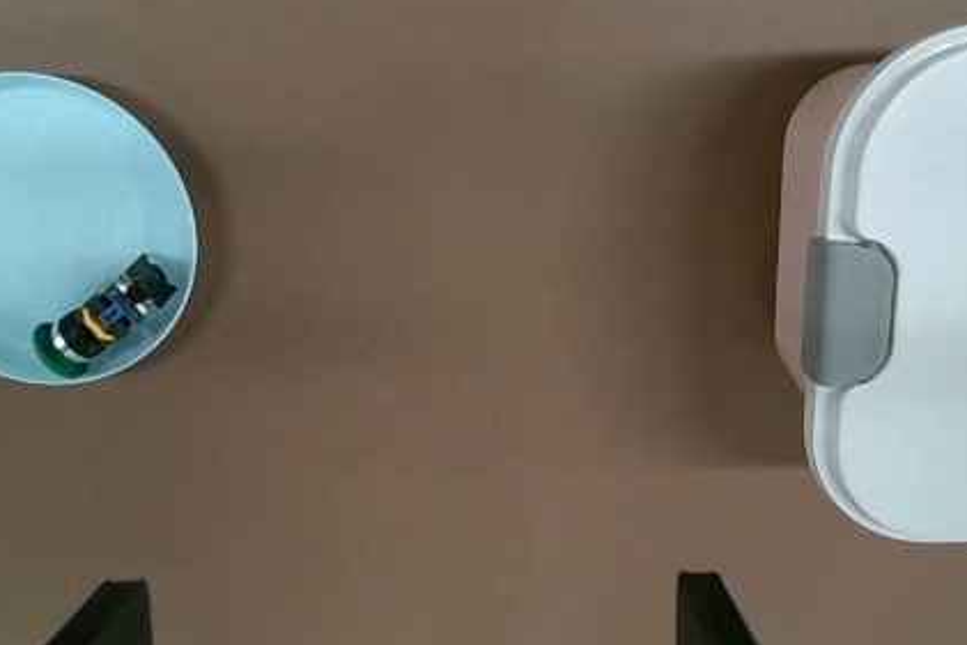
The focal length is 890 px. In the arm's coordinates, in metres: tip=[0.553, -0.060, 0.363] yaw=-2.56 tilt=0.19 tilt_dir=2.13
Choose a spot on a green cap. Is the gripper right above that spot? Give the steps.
Green cap: at (102, 320)
Where the gripper would land: (459, 191)
Gap right in the image ≈ -0.202 m
Gap up in the image ≈ -0.062 m
Image right, in the arm's axes = (cos(yaw), sin(yaw)) = (cos(-2.56), sin(-2.56)) = (-0.836, -0.549)
Image up, in the arm's axes = (-sin(yaw), cos(yaw)) = (0.549, -0.836)
Move = gap right * image right + gap up * image up = -0.202 * (-0.836, -0.549) + (-0.062) * (0.549, -0.836) = (0.135, 0.163) m
New position = tip + move = (0.553, -0.060) + (0.135, 0.163) = (0.688, 0.103) m
Length of the move = sqrt(0.135^2 + 0.163^2) = 0.212 m
Lined up (within 0.02 m)? 0.212 >= 0.02, so no
